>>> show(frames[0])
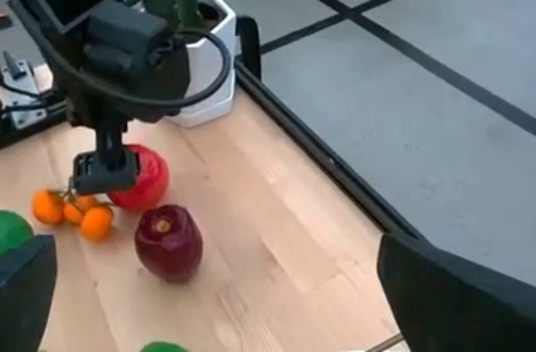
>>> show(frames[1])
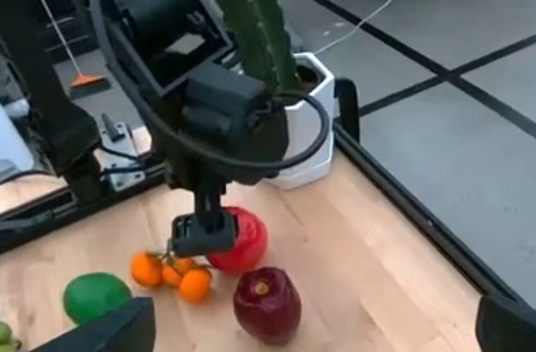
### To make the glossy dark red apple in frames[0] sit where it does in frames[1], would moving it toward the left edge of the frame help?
No

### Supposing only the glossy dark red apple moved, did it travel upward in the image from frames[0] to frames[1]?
No

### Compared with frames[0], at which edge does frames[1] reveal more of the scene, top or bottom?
Top

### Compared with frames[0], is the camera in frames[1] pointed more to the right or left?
Left

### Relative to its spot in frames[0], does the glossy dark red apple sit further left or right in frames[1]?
Right

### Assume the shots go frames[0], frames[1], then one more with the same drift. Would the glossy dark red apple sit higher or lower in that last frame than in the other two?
Lower

